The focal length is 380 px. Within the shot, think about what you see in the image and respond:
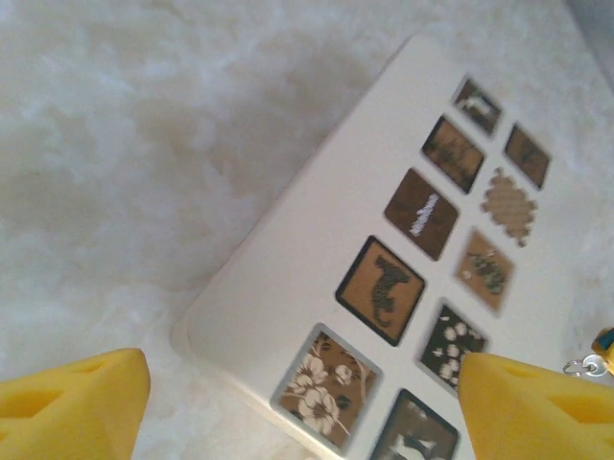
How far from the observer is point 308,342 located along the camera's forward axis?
0.15 meters

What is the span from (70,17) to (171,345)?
0.22m

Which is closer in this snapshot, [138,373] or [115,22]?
[138,373]

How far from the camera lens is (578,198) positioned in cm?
26.5

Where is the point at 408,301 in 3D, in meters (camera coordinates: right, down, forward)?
(0.051, 0.033, 0.180)

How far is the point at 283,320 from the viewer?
153mm

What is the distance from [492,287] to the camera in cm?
20.6

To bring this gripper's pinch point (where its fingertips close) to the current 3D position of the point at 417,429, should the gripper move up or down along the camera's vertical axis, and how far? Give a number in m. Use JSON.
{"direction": "down", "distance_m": 0.052}

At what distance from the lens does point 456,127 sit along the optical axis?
23.1cm

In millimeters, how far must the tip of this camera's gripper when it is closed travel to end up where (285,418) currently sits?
61

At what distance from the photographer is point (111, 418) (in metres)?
0.08

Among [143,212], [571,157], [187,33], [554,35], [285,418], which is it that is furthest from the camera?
[554,35]

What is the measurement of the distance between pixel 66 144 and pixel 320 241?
6.45 inches

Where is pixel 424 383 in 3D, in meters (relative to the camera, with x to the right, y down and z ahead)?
(0.057, 0.069, 0.172)

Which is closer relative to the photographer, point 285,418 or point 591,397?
point 591,397

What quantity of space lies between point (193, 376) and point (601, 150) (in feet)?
1.78

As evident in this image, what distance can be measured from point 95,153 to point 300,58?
0.588ft

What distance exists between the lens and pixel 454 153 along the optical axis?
0.732 feet

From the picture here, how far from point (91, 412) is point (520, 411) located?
8.1cm

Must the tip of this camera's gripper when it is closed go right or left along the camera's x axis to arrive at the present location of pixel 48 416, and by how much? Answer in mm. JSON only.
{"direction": "left", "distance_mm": 42}

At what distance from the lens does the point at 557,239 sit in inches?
9.49

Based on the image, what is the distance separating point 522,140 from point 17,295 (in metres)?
0.32

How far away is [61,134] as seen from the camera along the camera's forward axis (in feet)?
0.72

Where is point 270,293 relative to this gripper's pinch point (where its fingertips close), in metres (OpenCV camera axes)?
(-0.013, -0.010, 0.061)

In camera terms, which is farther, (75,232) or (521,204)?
(521,204)

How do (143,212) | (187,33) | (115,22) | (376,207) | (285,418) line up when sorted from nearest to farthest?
(285,418) → (376,207) → (143,212) → (115,22) → (187,33)

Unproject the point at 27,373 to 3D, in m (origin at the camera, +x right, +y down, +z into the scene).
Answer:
(-0.133, 0.068, 0.182)
